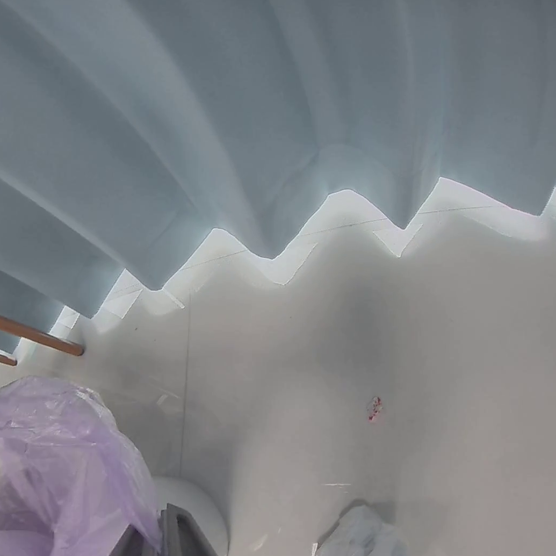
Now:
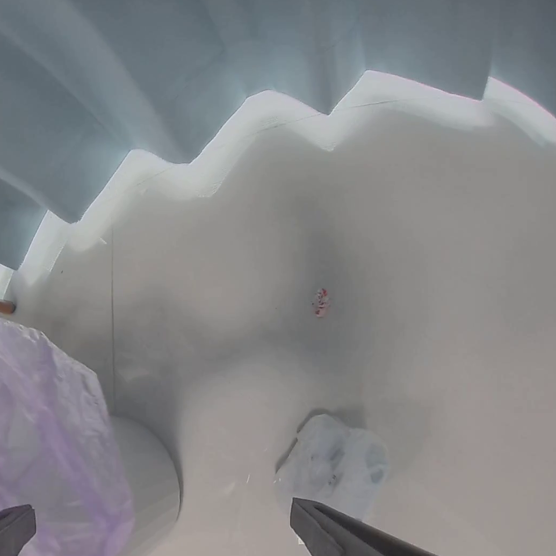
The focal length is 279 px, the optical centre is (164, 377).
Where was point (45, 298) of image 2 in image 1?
[116, 348]
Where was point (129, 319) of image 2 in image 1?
[200, 391]
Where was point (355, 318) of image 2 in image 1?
[401, 424]
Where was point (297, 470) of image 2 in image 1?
[336, 550]
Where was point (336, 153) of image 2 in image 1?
[402, 258]
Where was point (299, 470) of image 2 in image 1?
[338, 550]
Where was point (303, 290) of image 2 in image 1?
[361, 394]
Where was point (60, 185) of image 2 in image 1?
[147, 256]
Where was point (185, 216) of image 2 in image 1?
[261, 303]
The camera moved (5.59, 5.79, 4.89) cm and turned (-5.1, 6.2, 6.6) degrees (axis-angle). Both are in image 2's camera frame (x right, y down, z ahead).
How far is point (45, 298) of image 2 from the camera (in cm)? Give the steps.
Match in image 1: (116, 348)
Lens distortion: too large to triangulate
Depth ≈ 48.4 cm
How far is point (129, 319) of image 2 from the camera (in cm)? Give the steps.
Match in image 1: (200, 391)
Lens distortion: small
With the camera's turn undone = (200, 391) rotated by (5.1, -6.2, -6.6) degrees = (170, 364)
Parallax in y = 364 − 319 = 45 px
Pixels from centre = 364 − 377 = -13 px
Depth = (focal length × move down − pixels from centre × move ahead) / parallax = (279 × 5.79 − (-13) × 4.89) / 45 = (1615.41 − (-63.57)) / 45 = 1678.98 / 45 = 37.3 cm
